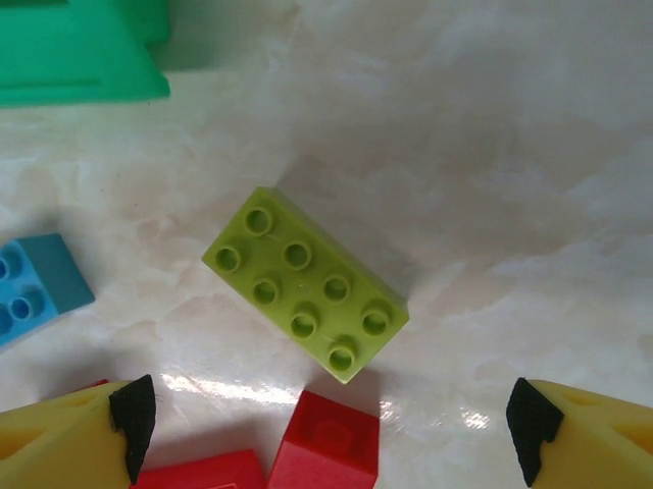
Question: Sideways bump of the blue brick @ (44, 285) with the gripper: leading edge is left or right, camera view?
Answer: left

Question: Which way, left or right in the image, would the lime green brick @ (278, 259) be shoved if the blue brick @ (44, 285) were pushed straight into it?
Answer: right

